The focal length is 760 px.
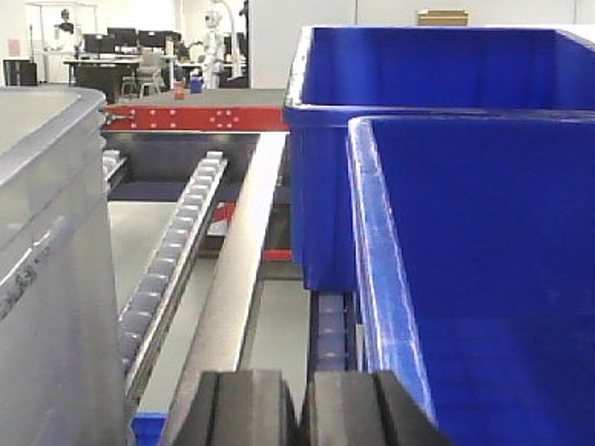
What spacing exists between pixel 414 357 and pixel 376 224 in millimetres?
123

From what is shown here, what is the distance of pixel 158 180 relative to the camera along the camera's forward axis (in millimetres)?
1221

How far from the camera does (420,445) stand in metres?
0.093

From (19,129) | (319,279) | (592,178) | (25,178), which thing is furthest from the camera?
(319,279)

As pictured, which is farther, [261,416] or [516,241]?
[516,241]

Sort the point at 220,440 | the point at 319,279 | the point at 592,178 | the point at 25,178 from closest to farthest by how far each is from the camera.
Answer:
the point at 220,440, the point at 25,178, the point at 592,178, the point at 319,279

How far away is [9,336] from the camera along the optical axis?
0.973ft

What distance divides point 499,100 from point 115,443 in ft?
2.797

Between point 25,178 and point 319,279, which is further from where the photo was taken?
point 319,279

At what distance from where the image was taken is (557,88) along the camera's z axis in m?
1.090

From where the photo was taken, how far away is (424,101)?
3.865 feet

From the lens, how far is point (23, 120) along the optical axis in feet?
1.352

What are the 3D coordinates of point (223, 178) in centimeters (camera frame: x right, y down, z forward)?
(-11.0, -6.6, 112.3)

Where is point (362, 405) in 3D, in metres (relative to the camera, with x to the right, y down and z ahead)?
(0.009, 0.025, 0.104)

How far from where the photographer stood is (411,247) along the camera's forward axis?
0.613 m

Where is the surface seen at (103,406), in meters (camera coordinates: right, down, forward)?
(-0.111, 0.105, 0.434)

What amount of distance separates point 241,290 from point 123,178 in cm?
59.3

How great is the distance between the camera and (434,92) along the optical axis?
1.170m

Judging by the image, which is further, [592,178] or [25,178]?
[592,178]

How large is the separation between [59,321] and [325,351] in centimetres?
29.3

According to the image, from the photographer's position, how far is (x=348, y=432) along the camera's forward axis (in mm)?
98

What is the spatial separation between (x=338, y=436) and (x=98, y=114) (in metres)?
0.327

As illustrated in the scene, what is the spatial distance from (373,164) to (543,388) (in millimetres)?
203
